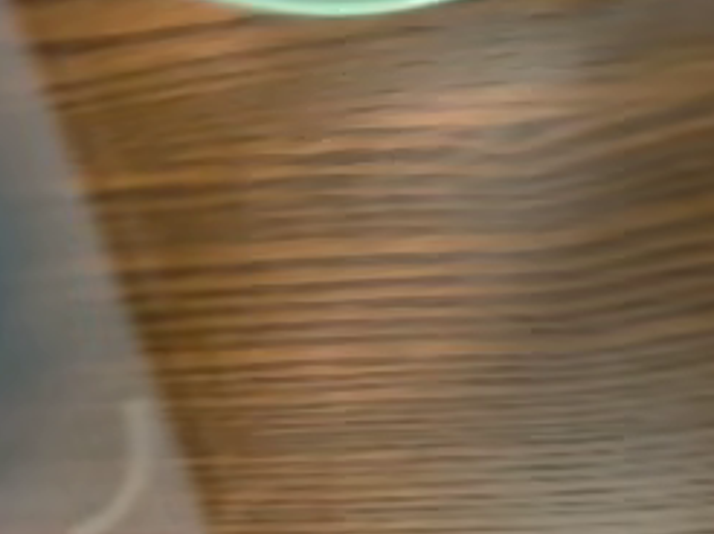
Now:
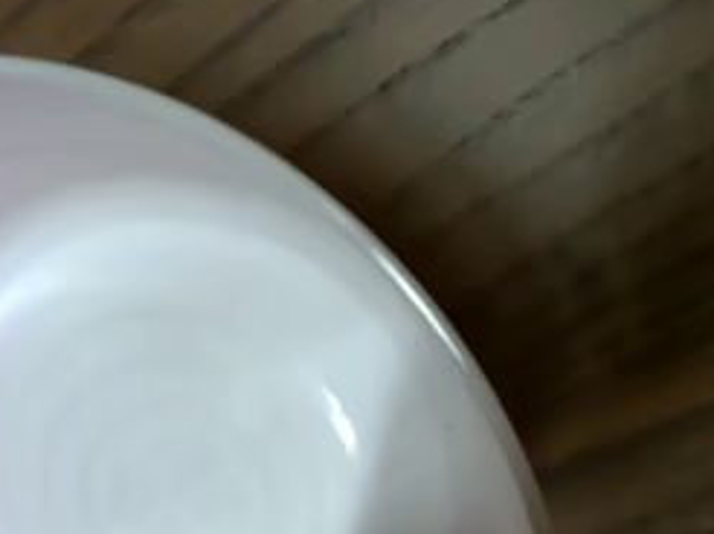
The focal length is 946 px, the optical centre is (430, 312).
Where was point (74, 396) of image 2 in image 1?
out of view
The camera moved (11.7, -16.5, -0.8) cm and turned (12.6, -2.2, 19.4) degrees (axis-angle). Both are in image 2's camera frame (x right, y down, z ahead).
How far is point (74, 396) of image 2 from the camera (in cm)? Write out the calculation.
Same point in image 1: out of view, so can't triangulate
Estimated depth ≈ 13.3 cm
